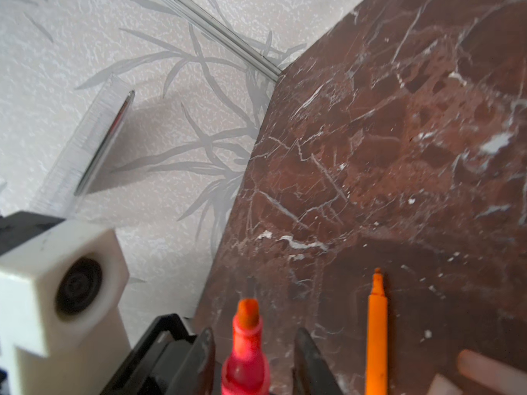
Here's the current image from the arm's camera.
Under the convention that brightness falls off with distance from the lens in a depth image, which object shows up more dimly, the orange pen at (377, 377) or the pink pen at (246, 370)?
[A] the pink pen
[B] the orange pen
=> [B] the orange pen
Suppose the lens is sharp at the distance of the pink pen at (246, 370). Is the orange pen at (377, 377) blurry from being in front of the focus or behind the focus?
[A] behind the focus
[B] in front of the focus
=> [A] behind the focus
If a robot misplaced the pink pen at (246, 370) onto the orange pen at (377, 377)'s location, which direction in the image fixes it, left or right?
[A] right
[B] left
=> [B] left
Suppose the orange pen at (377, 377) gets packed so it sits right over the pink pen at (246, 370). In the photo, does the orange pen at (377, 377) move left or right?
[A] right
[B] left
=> [B] left
